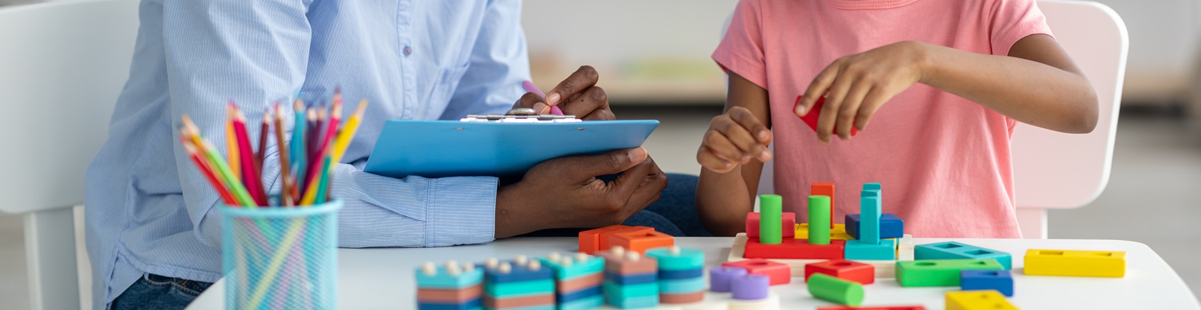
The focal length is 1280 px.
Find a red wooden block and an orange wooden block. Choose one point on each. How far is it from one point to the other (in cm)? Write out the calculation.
Red wooden block: at (795, 249), depth ≈ 115.3 cm
Orange wooden block: at (603, 237), depth ≈ 121.9 cm
Difference across the image ≈ 17.3 cm
Depth difference = 121.9 - 115.3 = 6.6 cm
Total distance = sqrt(difference across the image^2 + depth difference^2) = sqrt(17.3^2 + 6.6^2) = 18.5 cm
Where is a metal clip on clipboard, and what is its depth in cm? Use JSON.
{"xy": [522, 117], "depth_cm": 125.8}
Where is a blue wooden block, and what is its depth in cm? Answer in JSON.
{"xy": [960, 252], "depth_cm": 114.1}
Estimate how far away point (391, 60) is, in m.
1.615
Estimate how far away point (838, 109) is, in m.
1.174
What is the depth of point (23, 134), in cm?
153.6
